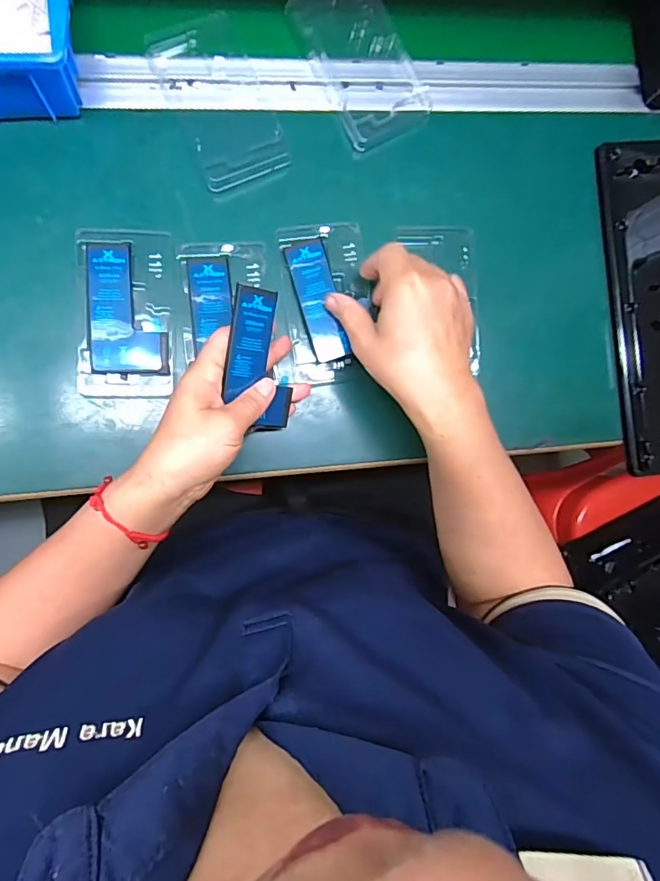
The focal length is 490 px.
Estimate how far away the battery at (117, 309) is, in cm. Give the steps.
Endpoints: (122, 241), (127, 375)
Actual size ≈ 10.4 cm
Apparent size = sqrt((127 - 122)^2 + (375 - 241)^2) = 134 px
Distance = focal length * actual size / apparent size = 490 * 10.4 / 134 = 38.0 cm
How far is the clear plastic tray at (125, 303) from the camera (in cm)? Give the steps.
Endpoints: (125, 230), (125, 399)
Actual size ≈ 13.1 cm
Apparent size = 399 - 230 = 169 px
Distance = focal length * actual size / apparent size = 490 * 13.1 / 169 = 38.0 cm
